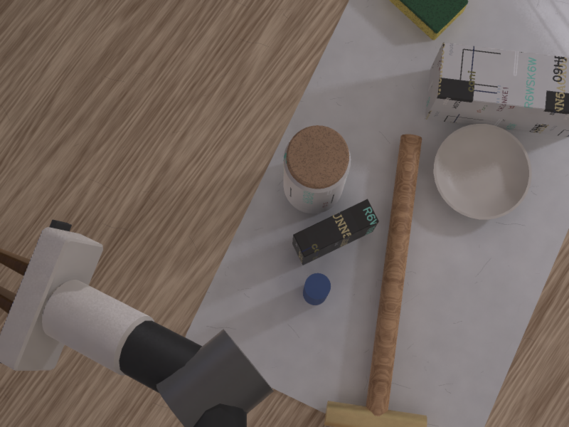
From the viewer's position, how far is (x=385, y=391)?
40.58 inches

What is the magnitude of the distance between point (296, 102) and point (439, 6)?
0.202 meters

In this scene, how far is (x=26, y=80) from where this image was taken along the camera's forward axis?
1.119 m

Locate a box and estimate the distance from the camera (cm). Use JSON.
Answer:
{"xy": [335, 232], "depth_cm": 101.1}

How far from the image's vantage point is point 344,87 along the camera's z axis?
1.116m

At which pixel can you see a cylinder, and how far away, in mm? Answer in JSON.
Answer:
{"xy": [316, 289], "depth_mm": 994}

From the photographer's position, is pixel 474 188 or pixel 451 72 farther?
pixel 474 188

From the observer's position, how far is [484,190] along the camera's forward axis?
1091 mm

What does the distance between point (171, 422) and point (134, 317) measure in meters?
0.397

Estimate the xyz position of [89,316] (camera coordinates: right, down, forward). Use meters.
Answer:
(-0.143, 0.076, 0.688)

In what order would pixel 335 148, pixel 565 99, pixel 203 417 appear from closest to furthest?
pixel 203 417 → pixel 335 148 → pixel 565 99

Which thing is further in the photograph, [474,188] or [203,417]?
[474,188]

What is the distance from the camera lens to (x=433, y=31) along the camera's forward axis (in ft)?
3.626

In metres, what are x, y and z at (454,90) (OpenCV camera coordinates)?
(0.186, -0.134, 1.020)

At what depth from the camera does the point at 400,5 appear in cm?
112.0

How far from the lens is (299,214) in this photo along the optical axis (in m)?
1.089

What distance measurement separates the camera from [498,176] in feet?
3.588

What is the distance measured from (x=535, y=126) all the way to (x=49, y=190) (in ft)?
1.870

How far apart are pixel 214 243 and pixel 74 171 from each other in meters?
0.186
